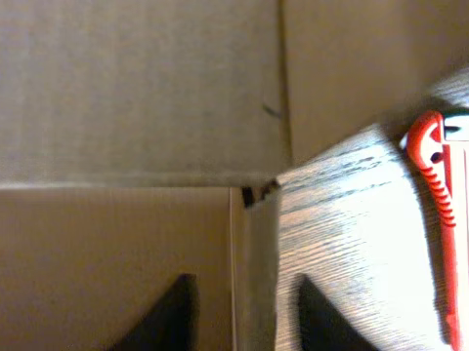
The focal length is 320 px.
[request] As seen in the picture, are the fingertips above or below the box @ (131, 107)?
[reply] Below
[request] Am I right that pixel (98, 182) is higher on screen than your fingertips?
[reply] Yes
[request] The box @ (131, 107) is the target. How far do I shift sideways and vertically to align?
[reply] Left: 48 millimeters / up: 40 millimeters
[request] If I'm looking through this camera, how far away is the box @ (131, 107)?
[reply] 131 millimeters
